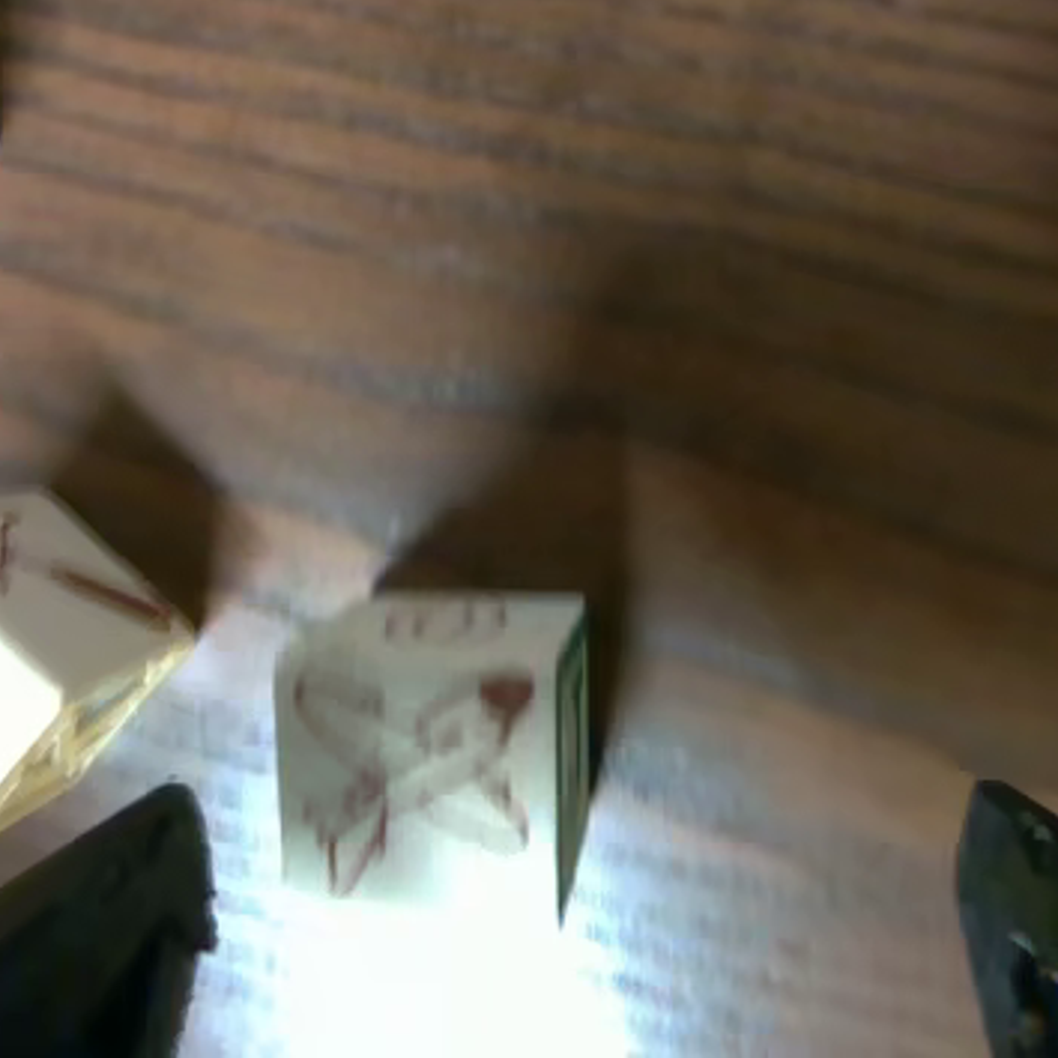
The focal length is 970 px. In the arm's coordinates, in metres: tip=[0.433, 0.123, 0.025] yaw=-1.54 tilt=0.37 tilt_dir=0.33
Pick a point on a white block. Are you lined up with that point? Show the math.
White block: pixel (434, 685)
Spot straight below the gripper: (572, 849)
Error right in the image ≈ -0.015 m
Error up in the image ≈ 0.016 m
Image right, in the arm's axes = (cos(yaw), sin(yaw)) = (cos(-1.54), sin(-1.54)) = (0.031, -1.000)
Image up, in the arm's axes = (-sin(yaw), cos(yaw)) = (1.000, 0.031)
Move = error right × image right + error up × image up = -0.015 × (0.031, -1.000) + 0.016 × (1.000, 0.031) = (0.016, 0.015) m
Goal = tip + move = (0.433, 0.123) + (0.016, 0.015) = (0.449, 0.138) m
Distance to move = √(0.016² + 0.015²) = 0.022 m
Lined up (within 0.02 m)? 0.022 ≥ 0.02, so no
